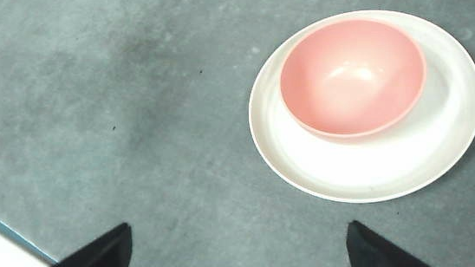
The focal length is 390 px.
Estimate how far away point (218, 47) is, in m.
0.466
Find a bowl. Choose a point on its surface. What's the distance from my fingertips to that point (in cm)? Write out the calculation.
Where the fingertips would meet: at (242, 234), depth ≈ 12.3 cm
Bowl: at (352, 76), depth ≈ 39.3 cm
Ahead = object depth - fingertip depth = 39.3 - 12.3 = 27.0 cm
Right of the fingertips ≈ 11.3 cm
Down from the fingertips ≈ -9.4 cm
Total distance = √(ahead² + right² + down²) = √(27.0² + 11.3² + (-9.4)²) = 30.7 cm
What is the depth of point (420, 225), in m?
0.314
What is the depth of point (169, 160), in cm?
41.6
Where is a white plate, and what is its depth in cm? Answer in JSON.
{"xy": [385, 166], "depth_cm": 34.1}
